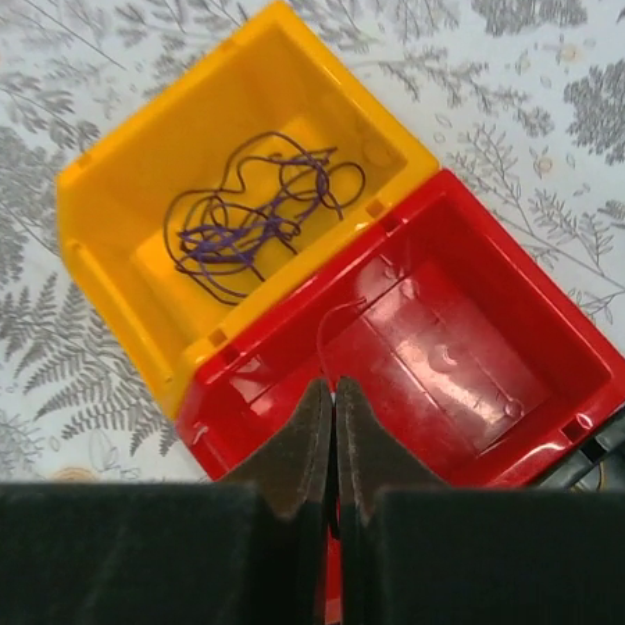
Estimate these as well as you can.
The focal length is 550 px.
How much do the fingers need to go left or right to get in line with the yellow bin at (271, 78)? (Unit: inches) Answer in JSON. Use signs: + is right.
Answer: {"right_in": -1.4}
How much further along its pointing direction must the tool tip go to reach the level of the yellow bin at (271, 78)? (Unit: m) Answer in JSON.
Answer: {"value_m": 0.200}
